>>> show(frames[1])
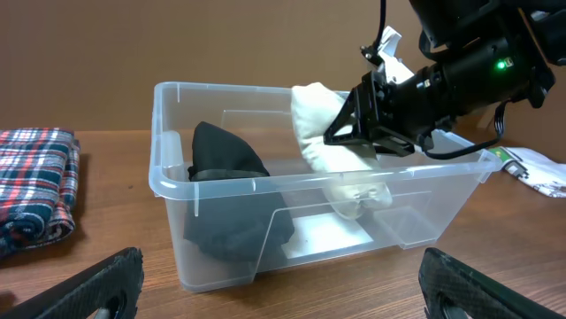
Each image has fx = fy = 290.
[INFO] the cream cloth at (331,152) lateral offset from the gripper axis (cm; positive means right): 5.7
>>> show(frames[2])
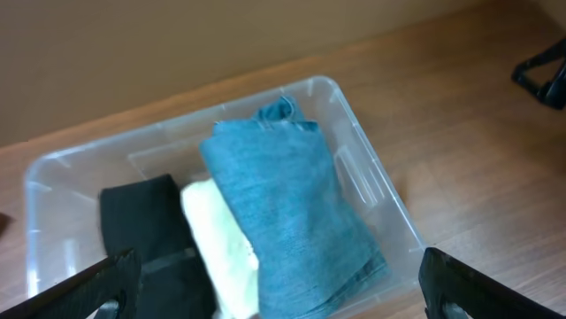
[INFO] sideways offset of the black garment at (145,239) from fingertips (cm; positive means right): -17.2
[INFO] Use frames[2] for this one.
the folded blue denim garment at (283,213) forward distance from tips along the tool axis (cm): 15.8
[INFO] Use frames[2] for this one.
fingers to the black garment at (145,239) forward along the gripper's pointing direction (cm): 20.6
